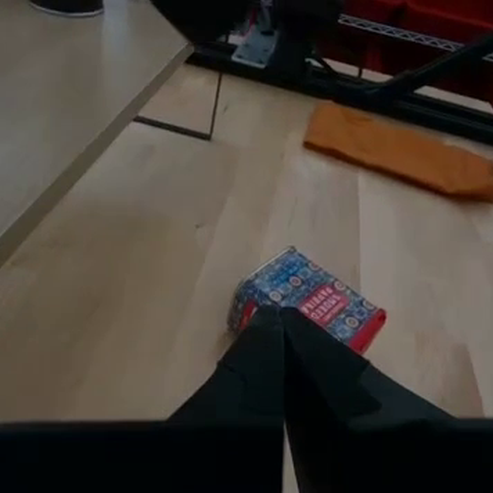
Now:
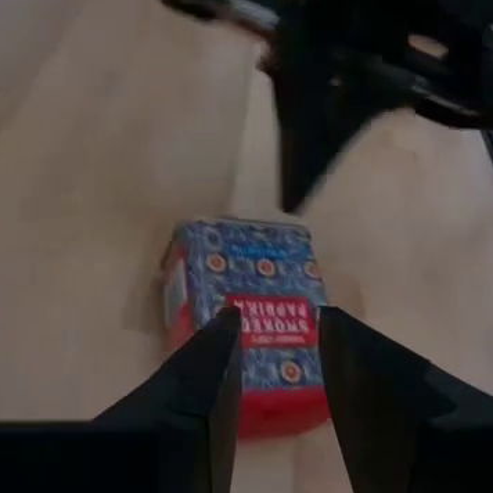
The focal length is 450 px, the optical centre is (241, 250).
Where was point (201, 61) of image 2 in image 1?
[323, 193]
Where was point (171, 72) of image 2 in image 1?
[304, 203]
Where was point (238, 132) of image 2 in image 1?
[358, 241]
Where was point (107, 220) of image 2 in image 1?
hidden
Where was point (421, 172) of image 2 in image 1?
out of view
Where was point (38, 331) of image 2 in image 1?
hidden
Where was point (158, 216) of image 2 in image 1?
hidden
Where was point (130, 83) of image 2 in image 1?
[279, 214]
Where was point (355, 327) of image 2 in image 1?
on the gripper
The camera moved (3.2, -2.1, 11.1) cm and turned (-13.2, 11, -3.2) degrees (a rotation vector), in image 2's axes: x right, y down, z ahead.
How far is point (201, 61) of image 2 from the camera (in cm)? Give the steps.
Same point in image 1: (323, 193)
Lens distortion: small
With the camera's turn undone = (323, 193) rotated by (13.2, -11, 3.2) degrees = (244, 87)
Disparity in x = 244 - 201 = 43 px
Pixels from centre = 244 - 241 = 3 px
Depth = (focal length * move right - pixels from centre * move ahead) / disparity = (450 * 3.2 - 3 * 11.1) / 43 = (1440 - 33.3) / 43 = 1406.7 / 43 = 32.7 cm
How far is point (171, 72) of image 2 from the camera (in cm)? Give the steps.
Same point in image 1: (304, 203)
Lens distortion: small
With the camera's turn undone = (304, 203) rotated by (13.2, -11, 3.2) degrees = (223, 96)
Disparity in x = 223 - 171 = 52 px
Pixels from centre = 223 - 241 = -18 px
Depth = (focal length * move right - pixels from centre * move ahead) / disparity = (450 * 3.2 - (-18) * 11.1) / 52 = (1440 - (-199.8)) / 52 = 1639.8 / 52 = 31.5 cm
